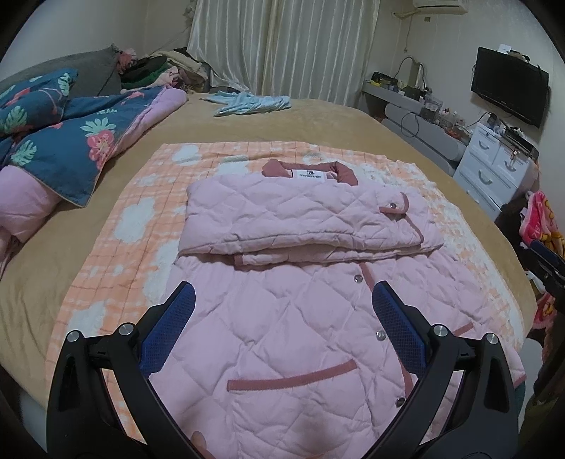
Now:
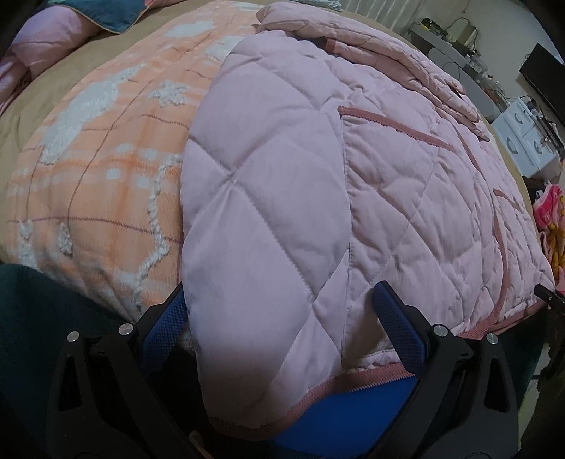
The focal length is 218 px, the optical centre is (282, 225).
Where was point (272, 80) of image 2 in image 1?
[180, 378]
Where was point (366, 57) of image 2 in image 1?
[275, 259]
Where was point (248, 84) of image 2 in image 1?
[168, 385]
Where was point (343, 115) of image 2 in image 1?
[227, 392]
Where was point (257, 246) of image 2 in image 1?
out of view
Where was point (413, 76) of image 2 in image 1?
[332, 248]
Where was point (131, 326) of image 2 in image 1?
on the gripper
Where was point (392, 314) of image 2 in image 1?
on the gripper
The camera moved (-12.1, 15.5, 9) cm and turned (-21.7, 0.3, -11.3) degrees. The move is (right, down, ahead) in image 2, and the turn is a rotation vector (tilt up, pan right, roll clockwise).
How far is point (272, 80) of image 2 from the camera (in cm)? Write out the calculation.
In image 1: (180, 378)
Lens distortion: too large to triangulate
Estimated depth ~ 11.6 cm
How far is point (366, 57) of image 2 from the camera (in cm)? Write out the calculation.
In image 1: (275, 259)
Lens distortion: too large to triangulate
Estimated depth ~ 21.0 cm
